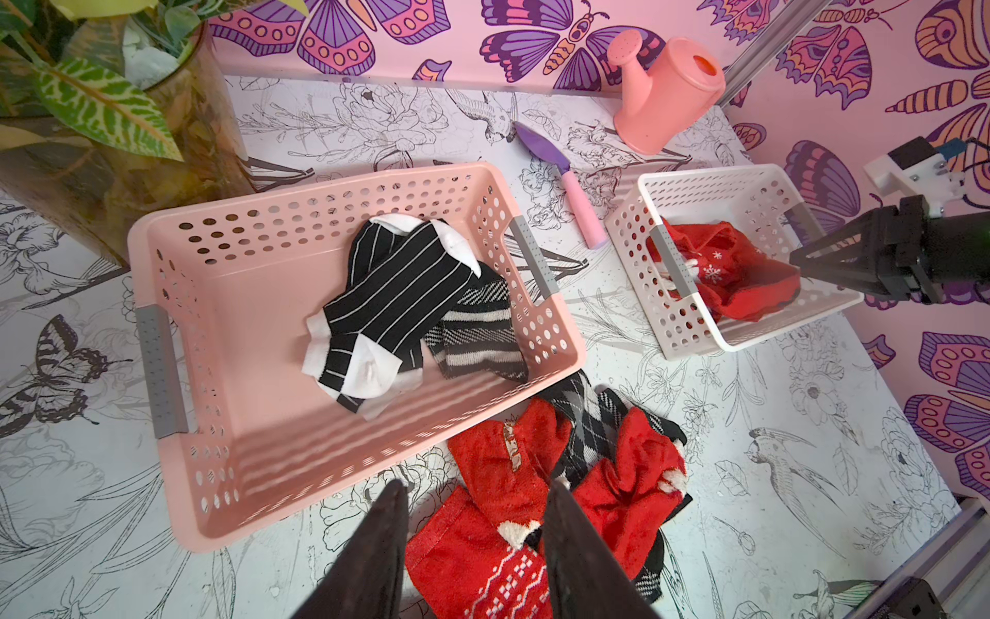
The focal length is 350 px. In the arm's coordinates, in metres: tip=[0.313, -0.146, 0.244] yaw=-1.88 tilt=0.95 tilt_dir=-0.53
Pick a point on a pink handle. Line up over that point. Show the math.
Pink handle: at (593, 230)
Spot straight below the gripper: (399, 487)
Gap right in the image ≈ 0.215 m
Gap up in the image ≈ 0.274 m
Image right, in the arm's axes = (cos(yaw), sin(yaw)) = (cos(-1.88), sin(-1.88)) = (-0.304, -0.953)
Image up, in the arm's axes = (-sin(yaw), cos(yaw)) = (0.953, -0.304)
Move = gap right * image right + gap up * image up = 0.215 * (-0.304, -0.953) + 0.274 * (0.953, -0.304) = (0.196, -0.288) m
New position = tip + move = (0.313, -0.146) + (0.196, -0.288) = (0.509, -0.434) m
Length of the move = sqrt(0.196^2 + (-0.288)^2) = 0.348 m
Lined up to begin with (within 0.02 m)? 0.348 >= 0.02, so no
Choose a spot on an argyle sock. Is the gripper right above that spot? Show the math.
Argyle sock: at (472, 342)
Spot straight below the gripper: (399, 487)
Gap right in the image ≈ 0.057 m
Gap up in the image ≈ 0.119 m
Image right, in the arm's axes = (cos(yaw), sin(yaw)) = (cos(-1.88), sin(-1.88)) = (-0.304, -0.953)
Image up, in the arm's axes = (-sin(yaw), cos(yaw)) = (0.953, -0.304)
Move = gap right * image right + gap up * image up = 0.057 * (-0.304, -0.953) + 0.119 * (0.953, -0.304) = (0.096, -0.090) m
New position = tip + move = (0.313, -0.146) + (0.096, -0.090) = (0.409, -0.236) m
Length of the move = sqrt(0.096^2 + (-0.090)^2) = 0.132 m
Lined up (within 0.02 m)? 0.132 >= 0.02, so no
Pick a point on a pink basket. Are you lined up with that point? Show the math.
Pink basket: at (238, 265)
Spot straight below the gripper: (399, 487)
Gap right in the image ≈ -0.160 m
Gap up in the image ≈ 0.169 m
Image right, in the arm's axes = (cos(yaw), sin(yaw)) = (cos(-1.88), sin(-1.88)) = (-0.304, -0.953)
Image up, in the arm's axes = (-sin(yaw), cos(yaw)) = (0.953, -0.304)
Move = gap right * image right + gap up * image up = -0.160 * (-0.304, -0.953) + 0.169 * (0.953, -0.304) = (0.210, 0.101) m
New position = tip + move = (0.313, -0.146) + (0.210, 0.101) = (0.523, -0.045) m
Length of the move = sqrt(0.210^2 + 0.101^2) = 0.233 m
Lined up (within 0.02 m)? 0.233 >= 0.02, so no
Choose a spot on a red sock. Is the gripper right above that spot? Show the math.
Red sock: at (630, 493)
Spot straight below the gripper: (399, 487)
Gap right in the image ≈ 0.198 m
Gap up in the image ≈ -0.005 m
Image right, in the arm's axes = (cos(yaw), sin(yaw)) = (cos(-1.88), sin(-1.88)) = (-0.304, -0.953)
Image up, in the arm's axes = (-sin(yaw), cos(yaw)) = (0.953, -0.304)
Move = gap right * image right + gap up * image up = 0.198 * (-0.304, -0.953) + (-0.005) * (0.953, -0.304) = (-0.065, -0.187) m
New position = tip + move = (0.313, -0.146) + (-0.065, -0.187) = (0.248, -0.333) m
Length of the move = sqrt((-0.065)^2 + (-0.187)^2) = 0.198 m
Lined up (within 0.02 m)? 0.198 >= 0.02, so no
